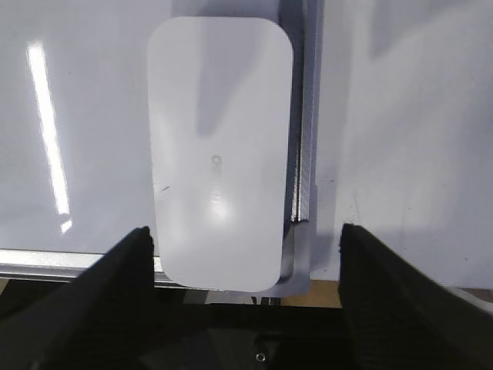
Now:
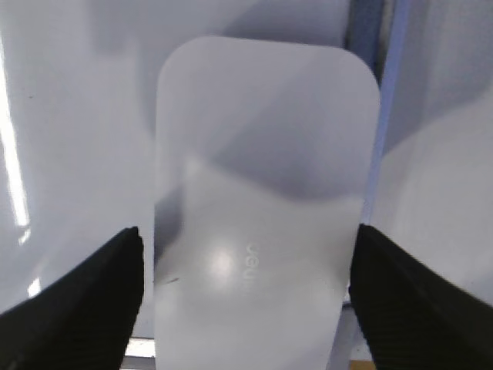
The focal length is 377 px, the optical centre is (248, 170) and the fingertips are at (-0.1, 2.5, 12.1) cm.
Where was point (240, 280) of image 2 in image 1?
[210, 181]
